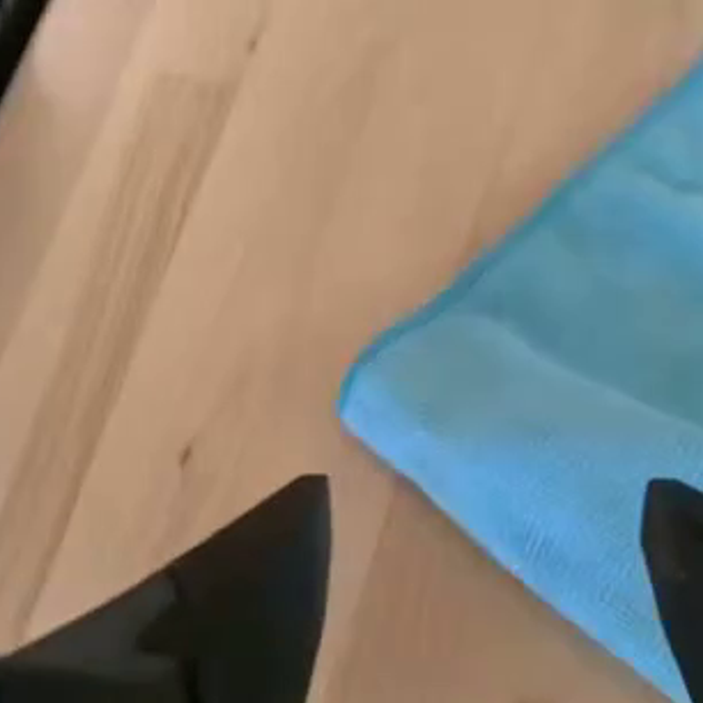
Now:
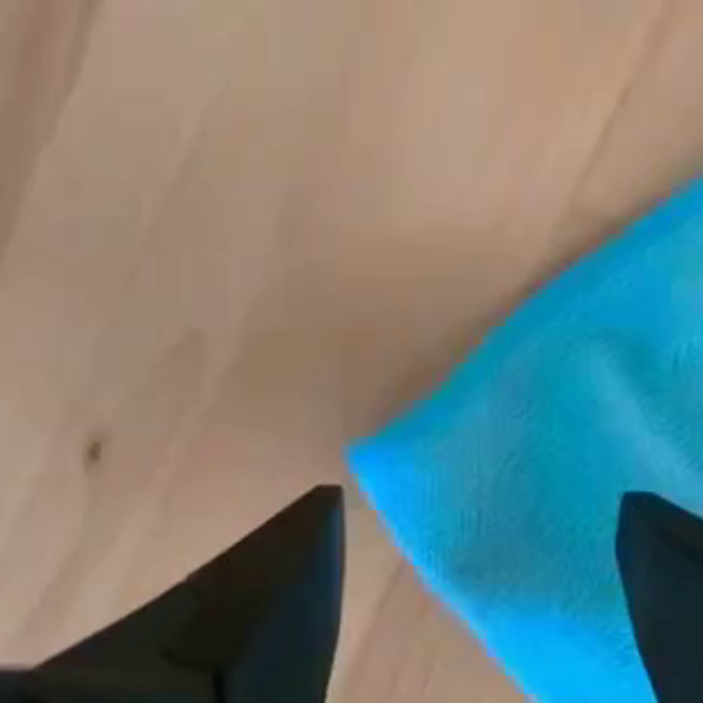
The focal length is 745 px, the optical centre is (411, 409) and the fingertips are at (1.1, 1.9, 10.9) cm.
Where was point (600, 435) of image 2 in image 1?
[501, 359]
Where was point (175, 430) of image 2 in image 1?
[233, 432]
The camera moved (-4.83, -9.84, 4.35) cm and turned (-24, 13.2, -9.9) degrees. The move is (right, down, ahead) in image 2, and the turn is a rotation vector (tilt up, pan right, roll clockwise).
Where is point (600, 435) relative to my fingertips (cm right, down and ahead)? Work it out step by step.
In image 1: (501, 359)
Lens distortion: small
Without the rotation = (501, 359) rotated by (24, -13.2, 9.9) degrees = (365, 20)
Disparity in y = 20 - 435 = -415 px
Pixels from centre = 20 - 409 = -389 px
Depth = (focal length * move down - pixels from centre * move ahead) / disparity = (745 * (-9.84) - (-389) * 4.35) / (-415) = (-7330.8 - (-1692.15)) / (-415) = -5638.65 / (-415) = 13.6 cm
Right of the camera = (x - centre x) * depth / focal length = (600 - 411) * 13.6 / 745 = 3.5 cm
Down from the camera = (y - centre y) * depth / focal length = (435 - 409) * 13.6 / 745 = 0.5 cm
Offset = (right, down, depth) - fingertips = (3.5, 0.5, 13.6) - (1.1, 1.9, 10.9) = (2.4, -1.4, 2.7) cm
Would closing now pinch that exact spot? no
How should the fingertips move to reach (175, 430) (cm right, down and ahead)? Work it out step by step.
In image 1: (233, 432)
Lens distortion: small
Without the rotation = (233, 432) rotated by (24, -13.2, 9.9) degrees = (37, 35)
Disparity in y = 35 - 430 = -395 px
Pixels from centre = 35 - 409 = -374 px
Depth = (focal length * move down - pixels from centre * move ahead) / disparity = (745 * (-9.84) - (-374) * 4.35) / (-395) = (-7330.8 - (-1626.9)) / (-395) = -5703.9 / (-395) = 14.4 cm
Right of the camera = (x - centre x) * depth / focal length = (175 - 411) * 14.4 / 745 = -4.6 cm
Down from the camera = (y - centre y) * depth / focal length = (430 - 409) * 14.4 / 745 = 0.4 cm
Offset = (right, down, depth) - fingertips = (-4.6, 0.4, 14.4) - (1.1, 1.9, 10.9) = (-5.7, -1.5, 3.5) cm
Would closing now pinch that exact spot? no
